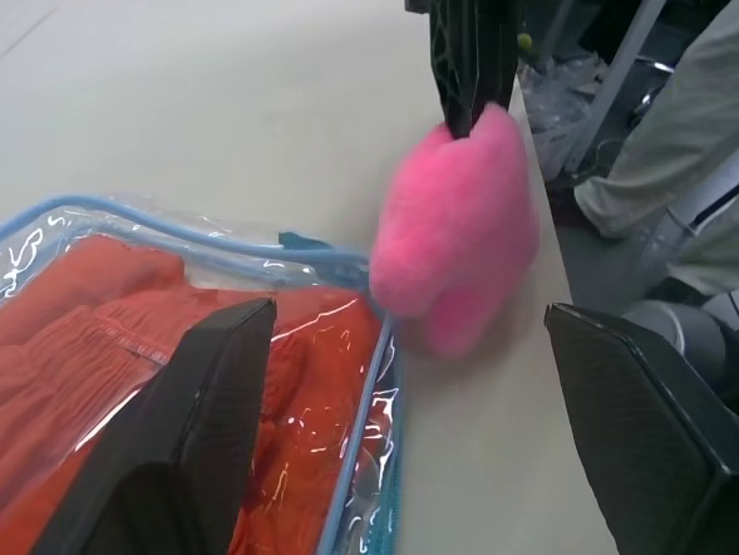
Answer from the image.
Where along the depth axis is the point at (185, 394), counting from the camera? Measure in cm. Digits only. 6.4
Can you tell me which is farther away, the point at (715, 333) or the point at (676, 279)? point at (676, 279)
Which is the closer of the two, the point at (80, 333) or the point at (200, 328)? point at (200, 328)
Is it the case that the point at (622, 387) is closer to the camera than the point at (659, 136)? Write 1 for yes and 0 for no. 1
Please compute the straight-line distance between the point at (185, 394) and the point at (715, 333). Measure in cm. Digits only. 47.3
